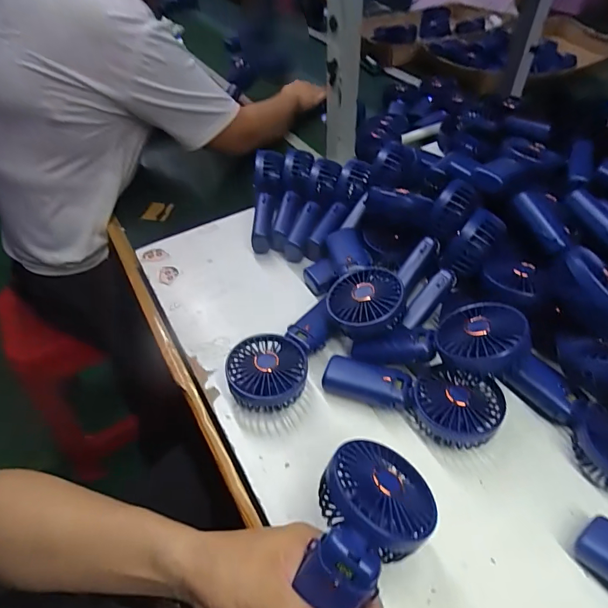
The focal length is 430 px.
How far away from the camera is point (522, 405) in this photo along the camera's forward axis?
46.7 cm

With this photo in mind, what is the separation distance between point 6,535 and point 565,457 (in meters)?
0.508

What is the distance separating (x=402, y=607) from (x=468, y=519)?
0.321 ft

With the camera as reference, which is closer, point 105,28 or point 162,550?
point 162,550

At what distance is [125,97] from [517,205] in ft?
1.954

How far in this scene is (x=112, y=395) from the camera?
43.99 inches

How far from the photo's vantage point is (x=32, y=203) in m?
0.710

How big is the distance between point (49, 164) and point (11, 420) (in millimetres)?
766

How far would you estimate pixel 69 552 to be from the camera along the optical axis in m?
0.330

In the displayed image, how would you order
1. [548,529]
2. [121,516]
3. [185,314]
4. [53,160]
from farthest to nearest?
[53,160]
[185,314]
[548,529]
[121,516]

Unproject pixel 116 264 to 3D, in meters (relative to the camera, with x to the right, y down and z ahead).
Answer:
(-0.394, -0.083, 0.896)

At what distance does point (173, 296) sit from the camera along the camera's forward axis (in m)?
0.595

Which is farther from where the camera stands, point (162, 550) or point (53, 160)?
point (53, 160)

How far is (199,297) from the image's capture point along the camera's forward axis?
0.594 metres

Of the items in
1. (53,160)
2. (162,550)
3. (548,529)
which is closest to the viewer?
(162,550)

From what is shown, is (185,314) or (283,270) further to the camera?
(283,270)

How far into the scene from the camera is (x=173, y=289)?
608 mm

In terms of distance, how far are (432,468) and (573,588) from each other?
140 mm

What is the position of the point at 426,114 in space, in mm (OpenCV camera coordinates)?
(295, -457, 1028)

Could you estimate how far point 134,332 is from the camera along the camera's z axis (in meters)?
1.039

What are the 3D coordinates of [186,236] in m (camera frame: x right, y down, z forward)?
(-0.188, -0.108, 0.687)

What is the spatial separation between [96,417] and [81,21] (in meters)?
0.903

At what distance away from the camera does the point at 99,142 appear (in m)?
0.719
